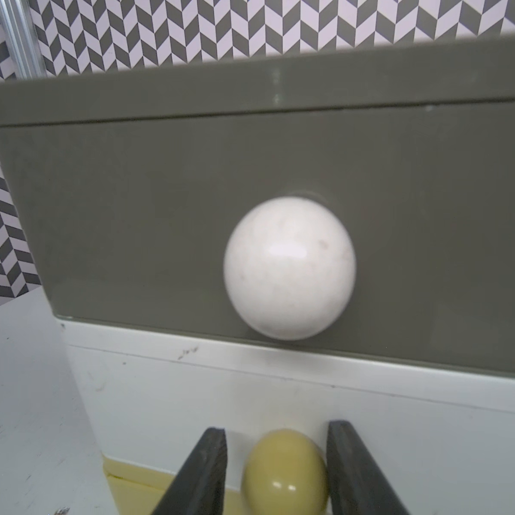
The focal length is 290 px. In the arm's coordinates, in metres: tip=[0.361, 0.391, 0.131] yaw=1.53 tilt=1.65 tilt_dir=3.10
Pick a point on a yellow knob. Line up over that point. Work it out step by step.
Yellow knob: at (284, 487)
Going straight down, the gripper lands at: (273, 435)
Error right in the picture ≈ 0.003 m
Error up in the picture ≈ -0.015 m
Picture right, in the arm's axes = (cos(yaw), sin(yaw)) = (cos(1.53), sin(1.53)) = (0.041, 0.999)
Picture up, in the arm's axes = (-sin(yaw), cos(yaw)) = (-0.999, 0.041)
Move = error right * picture right + error up * picture up = 0.003 * (0.041, 0.999) + (-0.015) * (-0.999, 0.041) = (0.015, 0.002) m
Target = tip + move = (0.361, 0.391) + (0.015, 0.002) = (0.376, 0.393) m
Length of the move = sqrt(0.015^2 + 0.002^2) = 0.015 m
Lined up before moving (within 0.02 m)? 0.015 < 0.02, so yes
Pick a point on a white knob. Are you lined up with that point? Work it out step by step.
White knob: at (290, 252)
Going straight down, the gripper lands at: (273, 435)
Error right in the picture ≈ 0.005 m
Error up in the picture ≈ -0.014 m, ignoring height (the point only appears above the landing spot because of the viewpoint)
Picture right, in the arm's axes = (cos(yaw), sin(yaw)) = (cos(1.53), sin(1.53)) = (0.041, 0.999)
Picture up, in the arm's axes = (-sin(yaw), cos(yaw)) = (-0.999, 0.041)
Move = error right * picture right + error up * picture up = 0.005 * (0.041, 0.999) + (-0.014) * (-0.999, 0.041) = (0.014, 0.004) m
Target = tip + move = (0.361, 0.391) + (0.014, 0.004) = (0.375, 0.395) m
Length of the move = sqrt(0.014^2 + 0.004^2) = 0.015 m
Lined up (within 0.02 m)? 0.015 < 0.02, so yes
